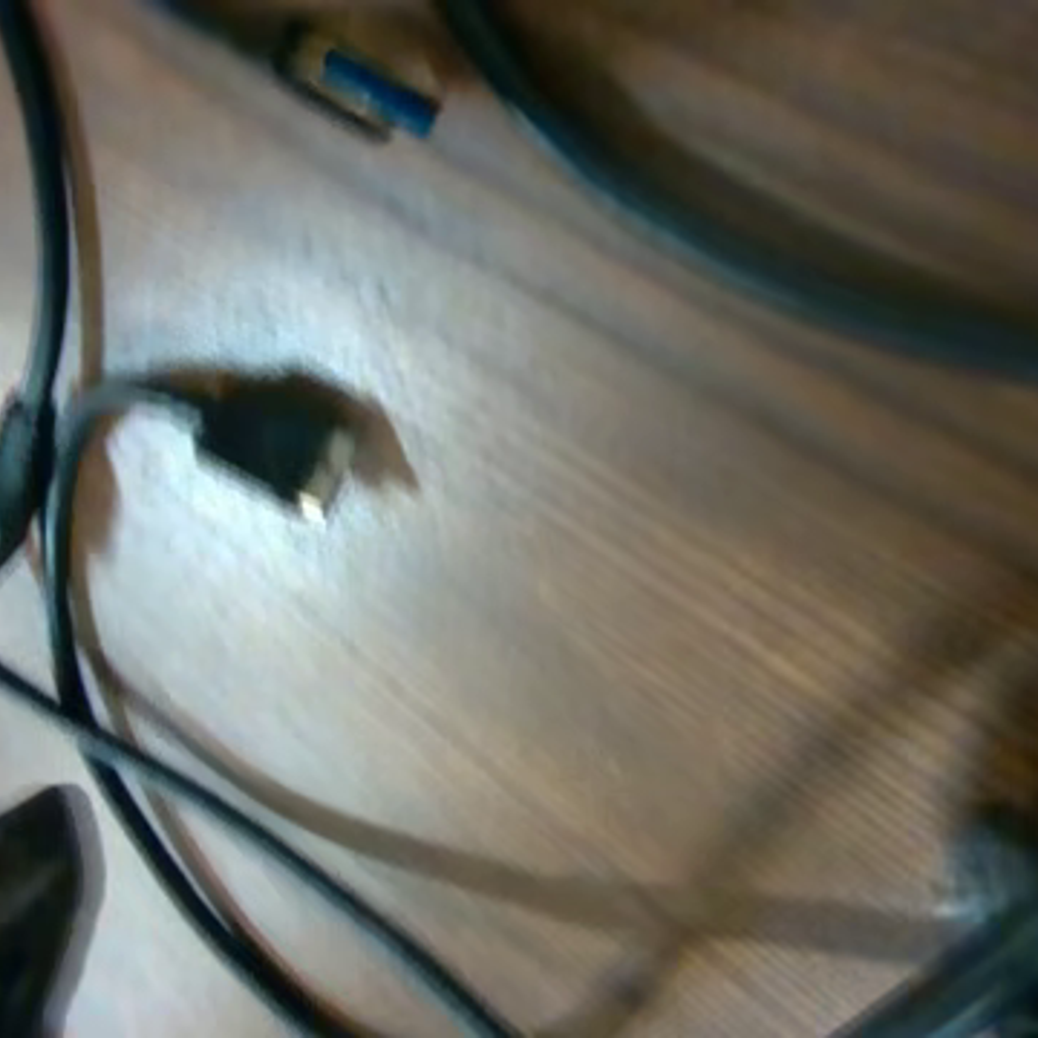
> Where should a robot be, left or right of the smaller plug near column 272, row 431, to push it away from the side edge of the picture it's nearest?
left
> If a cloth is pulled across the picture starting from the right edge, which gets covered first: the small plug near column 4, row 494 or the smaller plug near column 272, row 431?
the smaller plug
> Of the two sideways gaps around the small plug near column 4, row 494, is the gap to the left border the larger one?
no
